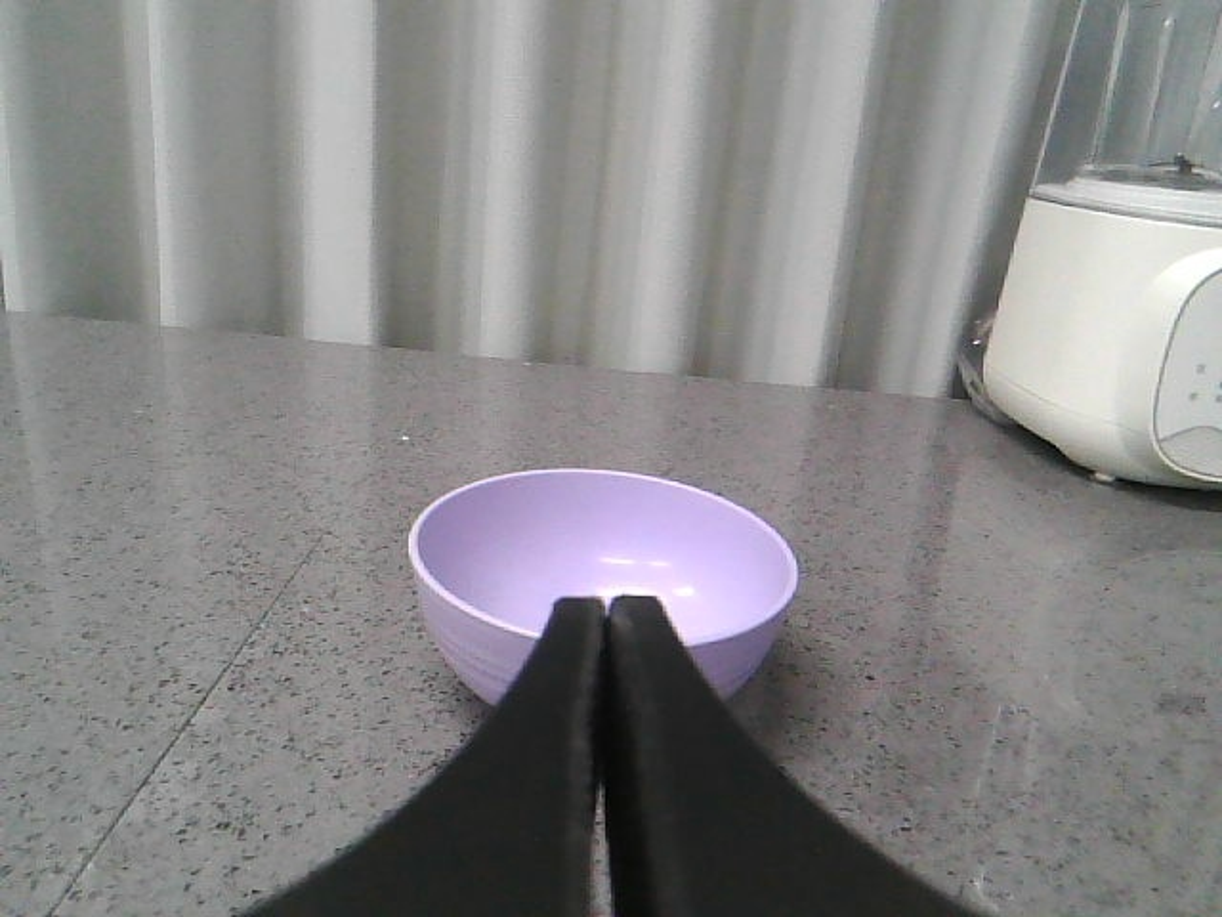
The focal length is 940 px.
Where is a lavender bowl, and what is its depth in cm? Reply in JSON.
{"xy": [510, 543], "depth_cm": 37.3}
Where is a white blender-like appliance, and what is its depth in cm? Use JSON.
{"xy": [1104, 339], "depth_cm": 57.4}
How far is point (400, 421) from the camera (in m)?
0.60
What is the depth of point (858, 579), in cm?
44.8
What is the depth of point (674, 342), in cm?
77.5
